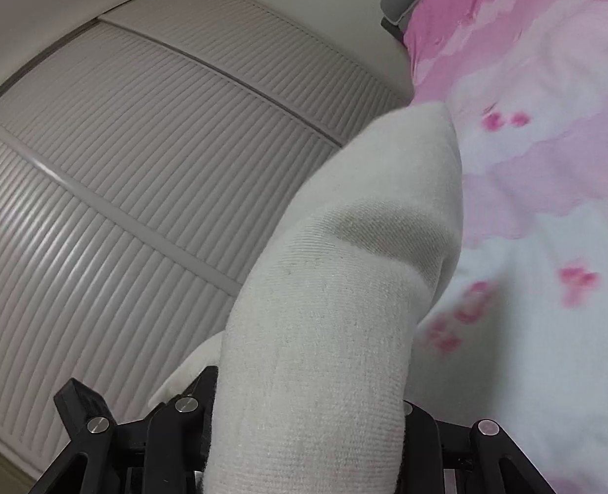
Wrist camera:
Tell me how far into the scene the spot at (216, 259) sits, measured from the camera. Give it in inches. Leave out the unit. 40
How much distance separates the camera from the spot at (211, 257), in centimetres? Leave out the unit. 100
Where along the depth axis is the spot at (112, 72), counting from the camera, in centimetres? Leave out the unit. 107
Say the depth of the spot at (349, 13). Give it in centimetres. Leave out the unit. 157
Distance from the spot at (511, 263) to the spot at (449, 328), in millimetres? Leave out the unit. 103
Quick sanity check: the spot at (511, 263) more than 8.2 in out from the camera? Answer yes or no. Yes.
